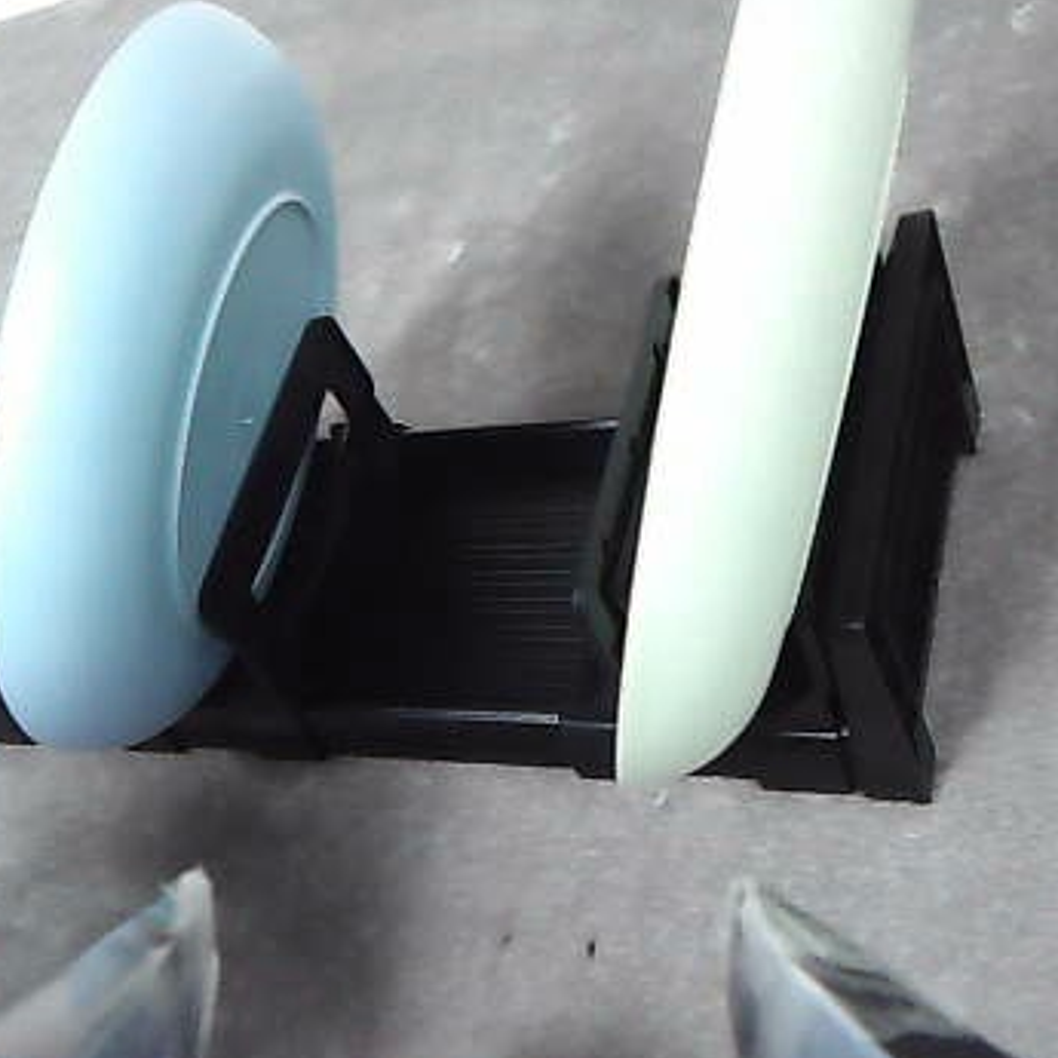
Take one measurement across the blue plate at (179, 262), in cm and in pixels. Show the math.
True size ~ 17.8 cm
Edge pixels: (40, 739), (251, 27)
Size in pixels = sqrt((251 - 40)**2 + (739 - 27)**2) = 743 px
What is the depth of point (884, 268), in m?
0.324
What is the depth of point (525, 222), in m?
0.513
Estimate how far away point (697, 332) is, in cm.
21.1
